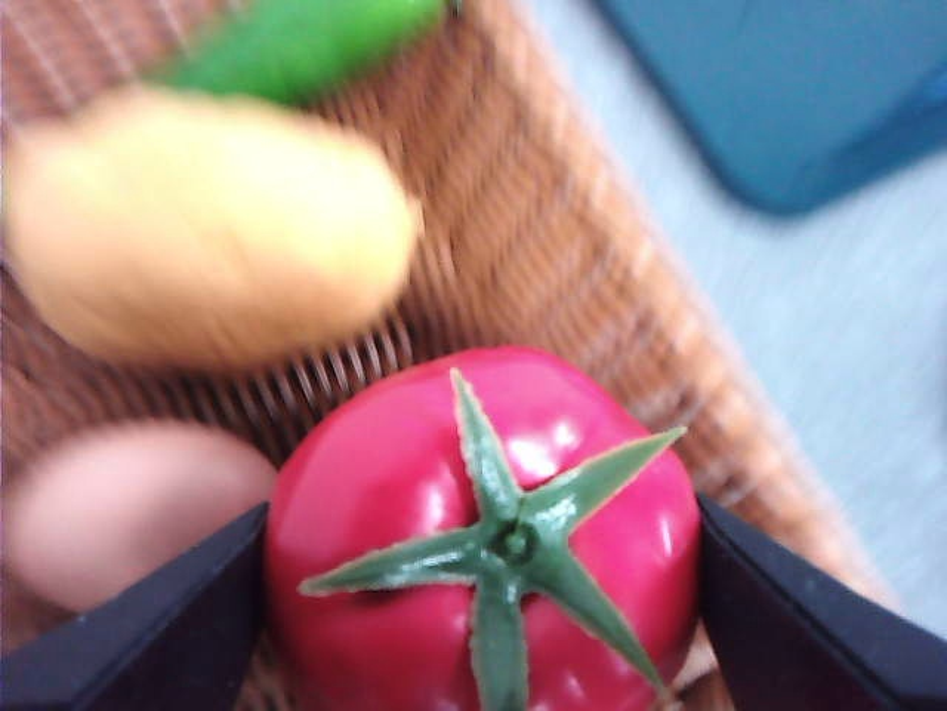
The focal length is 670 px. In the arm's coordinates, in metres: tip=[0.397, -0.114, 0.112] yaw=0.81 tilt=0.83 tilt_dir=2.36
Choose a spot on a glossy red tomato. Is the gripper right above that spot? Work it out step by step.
Glossy red tomato: at (481, 491)
Spot straight below the gripper: (490, 517)
Error right in the picture ≈ -0.001 m
Error up in the picture ≈ 0.000 m
Picture right, in the arm's axes = (cos(yaw), sin(yaw)) = (cos(0.81), sin(0.81)) = (0.689, 0.724)
Picture up, in the arm's axes = (-sin(yaw), cos(yaw)) = (-0.724, 0.689)
Move = error right * picture right + error up * picture up = -0.001 * (0.689, 0.724) + 0.000 * (-0.724, 0.689) = (-0.001, -0.001) m
Target = tip + move = (0.397, -0.114) + (-0.001, -0.001) = (0.396, -0.115) m
Distance to move = sqrt((-0.001)^2 + (-0.001)^2) = 0.001 m
Lined up (within 0.02 m)? 0.001 < 0.02, so yes
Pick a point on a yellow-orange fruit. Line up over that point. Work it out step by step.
Yellow-orange fruit: at (209, 245)
Spot straight below the gripper: (490, 517)
Error right in the picture ≈ -0.061 m
Error up in the picture ≈ 0.060 m
Picture right, in the arm's axes = (cos(yaw), sin(yaw)) = (cos(0.81), sin(0.81)) = (0.689, 0.724)
Picture up, in the arm's axes = (-sin(yaw), cos(yaw)) = (-0.724, 0.689)
Move = error right * picture right + error up * picture up = -0.061 * (0.689, 0.724) + 0.060 * (-0.724, 0.689) = (-0.085, -0.003) m
Target = tip + move = (0.397, -0.114) + (-0.085, -0.003) = (0.312, -0.117) m
Distance to move = sqrt((-0.085)^2 + (-0.003)^2) = 0.085 m
Lined up to begin with (within 0.02 m)? 0.085 >= 0.02, so no
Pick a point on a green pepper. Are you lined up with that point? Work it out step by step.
Green pepper: at (298, 45)
Spot straight below the gripper: (490, 517)
Error right in the picture ≈ -0.051 m
Error up in the picture ≈ 0.130 m
Picture right, in the arm's axes = (cos(yaw), sin(yaw)) = (cos(0.81), sin(0.81)) = (0.689, 0.724)
Picture up, in the arm's axes = (-sin(yaw), cos(yaw)) = (-0.724, 0.689)
Move = error right * picture right + error up * picture up = -0.051 * (0.689, 0.724) + 0.130 * (-0.724, 0.689) = (-0.129, 0.053) m
Target = tip + move = (0.397, -0.114) + (-0.129, 0.053) = (0.268, -0.061) m
Distance to move = sqrt((-0.129)^2 + 0.053^2) = 0.139 m
Lined up (within 0.02 m)? 0.139 >= 0.02, so no
